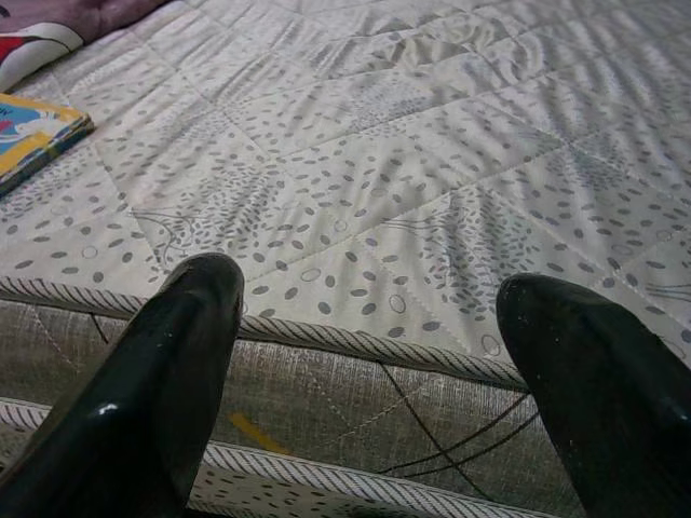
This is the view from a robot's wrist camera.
<question>How far back from the lens is point x=566, y=354? In millimetres, please.</question>
<answer>75 millimeters</answer>
<question>Camera-wise, point x=324, y=264 or point x=278, y=26, which is closer?</question>
<answer>point x=324, y=264</answer>
<question>depth check: point x=45, y=253 beyond point x=158, y=69? True or false?</question>
<answer>false</answer>
